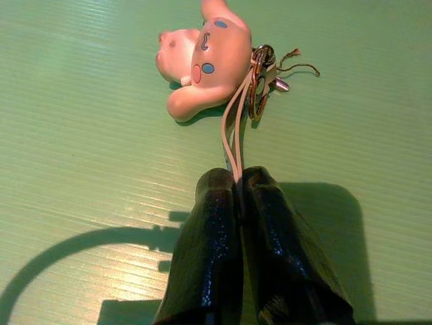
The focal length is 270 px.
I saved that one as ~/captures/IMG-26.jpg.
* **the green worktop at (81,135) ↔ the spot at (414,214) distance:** 5.9 inches
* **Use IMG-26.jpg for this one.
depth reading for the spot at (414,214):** 4.5 inches
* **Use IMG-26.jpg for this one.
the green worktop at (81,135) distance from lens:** 5.0 inches
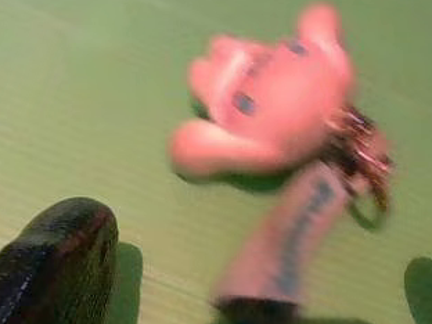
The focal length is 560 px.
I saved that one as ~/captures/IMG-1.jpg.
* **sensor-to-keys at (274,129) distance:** 4.6 inches
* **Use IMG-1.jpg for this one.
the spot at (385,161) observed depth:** 5.1 inches
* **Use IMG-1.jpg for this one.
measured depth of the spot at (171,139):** 5.4 inches
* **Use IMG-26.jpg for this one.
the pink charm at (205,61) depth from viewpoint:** 4.3 inches
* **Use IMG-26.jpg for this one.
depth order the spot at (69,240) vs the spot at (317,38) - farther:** the spot at (317,38)
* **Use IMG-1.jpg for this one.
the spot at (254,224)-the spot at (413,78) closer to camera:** the spot at (254,224)
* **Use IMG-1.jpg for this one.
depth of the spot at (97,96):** 5.6 inches
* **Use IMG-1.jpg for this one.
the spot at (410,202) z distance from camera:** 5.4 inches
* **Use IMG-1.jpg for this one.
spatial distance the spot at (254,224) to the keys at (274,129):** 1.0 inches
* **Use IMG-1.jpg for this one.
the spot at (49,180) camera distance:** 5.0 inches
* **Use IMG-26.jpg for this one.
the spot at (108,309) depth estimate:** 4.0 inches
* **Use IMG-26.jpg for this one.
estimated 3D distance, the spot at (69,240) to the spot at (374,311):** 4.7 inches
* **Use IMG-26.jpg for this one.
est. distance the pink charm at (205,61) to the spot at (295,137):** 2.1 inches
